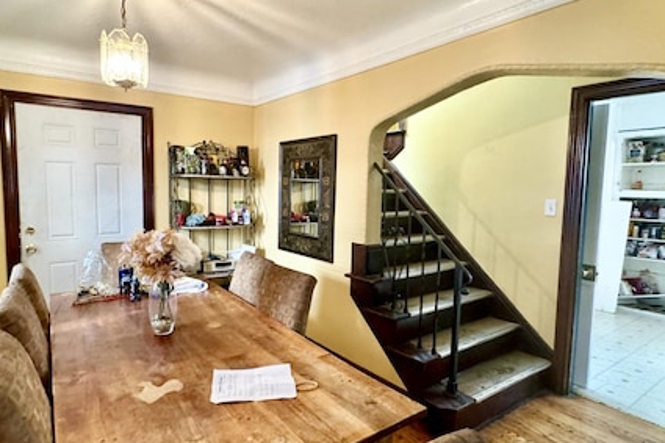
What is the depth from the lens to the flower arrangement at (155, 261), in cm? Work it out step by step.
Edges: (119, 257), (201, 257)
Actual size across the line of sight ~ 36.2 cm
Size in pixels = 201 - 119 = 82 px
Focal length ~ 390 px
Distance from the camera = focal length * actual size / size in pixels = 390 * 36.2 / 82 = 172.2 cm
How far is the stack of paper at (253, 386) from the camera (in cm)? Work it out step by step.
Edges: (210, 387), (295, 380)
Actual size across the line of sight ~ 28.2 cm
Size in pixels = sqrt((295 - 210)**2 + (387 - 380)**2) = 85 px
Distance from the camera = focal length * actual size / size in pixels = 390 * 28.2 / 85 = 129.4 cm
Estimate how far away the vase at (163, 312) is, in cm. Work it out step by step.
Edges: (162, 281), (162, 336)
Actual size across the line of sight ~ 24.4 cm
Size in pixels = 336 - 281 = 55 px
Distance from the camera = focal length * actual size / size in pixels = 390 * 24.4 / 55 = 173.0 cm
